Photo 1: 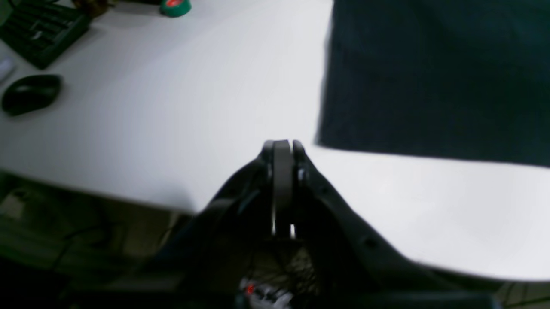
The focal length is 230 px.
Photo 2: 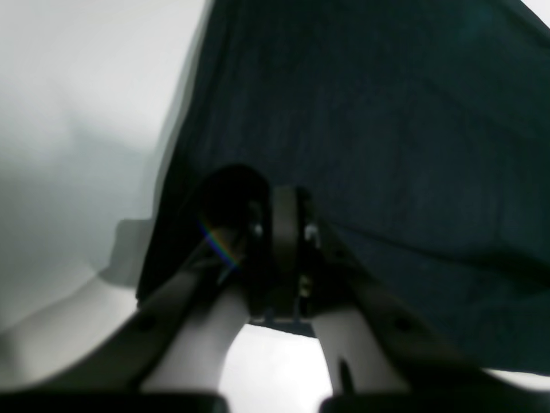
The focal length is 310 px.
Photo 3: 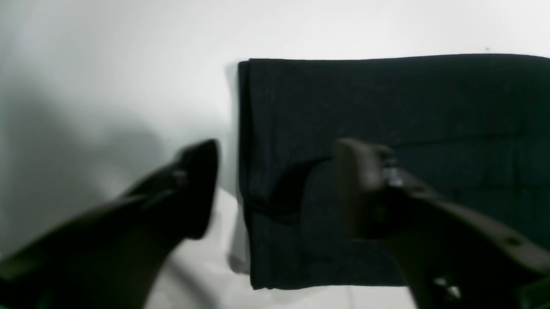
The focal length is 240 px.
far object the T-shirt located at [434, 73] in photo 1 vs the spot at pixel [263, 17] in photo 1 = The spot at pixel [263, 17] in photo 1.
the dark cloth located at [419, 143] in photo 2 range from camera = 9.4in.
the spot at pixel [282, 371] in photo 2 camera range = 7.0in.
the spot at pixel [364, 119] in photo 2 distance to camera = 8.8in.
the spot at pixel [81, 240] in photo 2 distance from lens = 5.6in.
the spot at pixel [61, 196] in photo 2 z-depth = 5.5in.
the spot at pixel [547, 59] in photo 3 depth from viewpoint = 7.3in.
